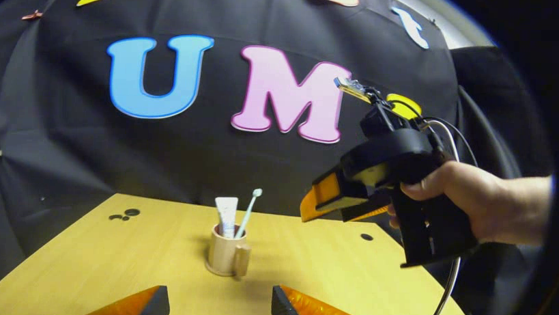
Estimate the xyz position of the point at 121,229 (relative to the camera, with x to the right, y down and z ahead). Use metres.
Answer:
(-0.410, 0.206, 0.436)

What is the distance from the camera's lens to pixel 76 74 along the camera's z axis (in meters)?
0.442

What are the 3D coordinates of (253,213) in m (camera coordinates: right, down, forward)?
(-0.088, 0.223, 0.744)

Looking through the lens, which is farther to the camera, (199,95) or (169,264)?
(199,95)

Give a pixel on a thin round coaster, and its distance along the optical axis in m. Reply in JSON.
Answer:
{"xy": [214, 272], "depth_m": 0.379}

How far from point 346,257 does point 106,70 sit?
3.215 feet

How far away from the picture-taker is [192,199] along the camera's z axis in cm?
70.5

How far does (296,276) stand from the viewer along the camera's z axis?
42.9 cm

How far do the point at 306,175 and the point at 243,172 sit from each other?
21.4 cm

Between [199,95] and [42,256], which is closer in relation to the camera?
[42,256]

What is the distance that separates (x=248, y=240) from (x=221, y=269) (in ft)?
0.558

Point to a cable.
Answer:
(445, 297)

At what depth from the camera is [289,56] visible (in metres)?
0.629

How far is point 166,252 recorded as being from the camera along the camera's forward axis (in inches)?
15.91

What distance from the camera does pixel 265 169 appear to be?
0.706m

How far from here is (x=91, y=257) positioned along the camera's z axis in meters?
0.286

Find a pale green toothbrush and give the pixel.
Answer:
(246, 216)

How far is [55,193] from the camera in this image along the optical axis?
1.468ft

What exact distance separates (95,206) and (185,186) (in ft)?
1.196

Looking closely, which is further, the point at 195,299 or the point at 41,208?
the point at 41,208
